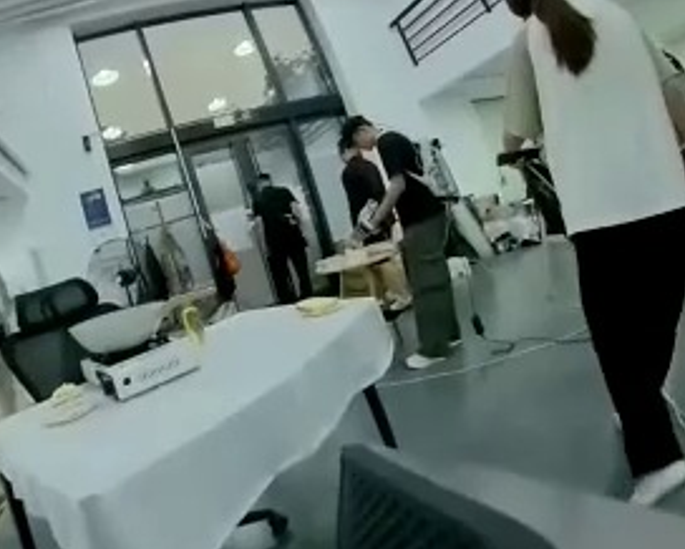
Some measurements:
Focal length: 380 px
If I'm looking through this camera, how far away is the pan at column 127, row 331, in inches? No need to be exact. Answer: That's 36in.
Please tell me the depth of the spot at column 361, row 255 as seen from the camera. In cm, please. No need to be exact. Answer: Roughly 263cm from the viewpoint.
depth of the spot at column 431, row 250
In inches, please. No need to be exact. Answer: Roughly 99in.
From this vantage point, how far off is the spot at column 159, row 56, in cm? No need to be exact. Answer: The depth is 438cm.
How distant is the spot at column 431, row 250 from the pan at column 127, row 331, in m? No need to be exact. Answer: Straight line: 1.97m.
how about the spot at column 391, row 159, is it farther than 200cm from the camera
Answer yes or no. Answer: Yes.
